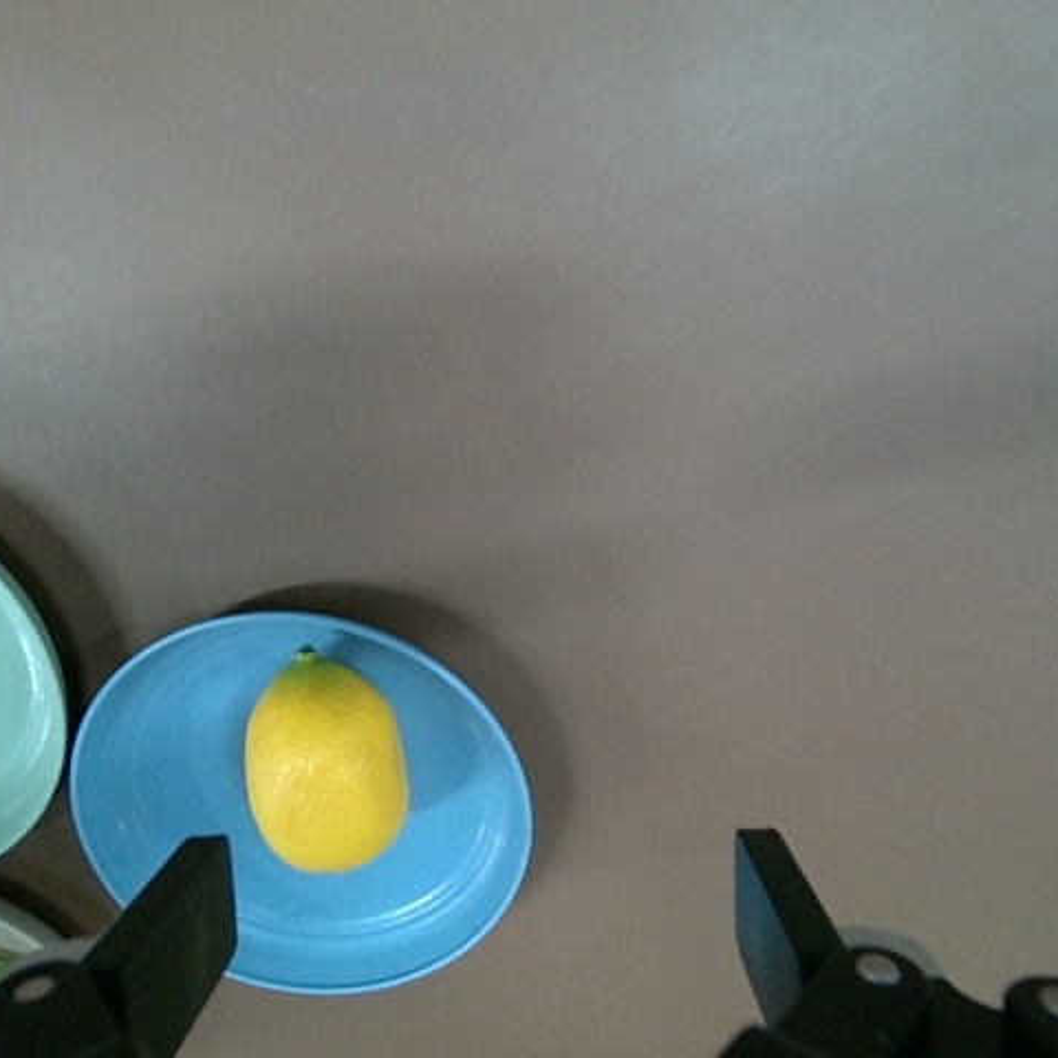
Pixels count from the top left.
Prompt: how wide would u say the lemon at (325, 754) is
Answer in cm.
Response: Roughly 6.0 centimeters.

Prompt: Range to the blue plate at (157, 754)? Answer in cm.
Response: The depth is 37.0 centimeters.

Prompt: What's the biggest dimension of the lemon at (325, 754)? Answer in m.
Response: Best guess, 0.087 meters.

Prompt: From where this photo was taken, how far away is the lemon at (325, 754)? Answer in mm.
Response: The depth is 317 millimeters.

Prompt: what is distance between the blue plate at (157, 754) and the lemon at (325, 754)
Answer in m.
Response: Somewhere around 0.102 meters.

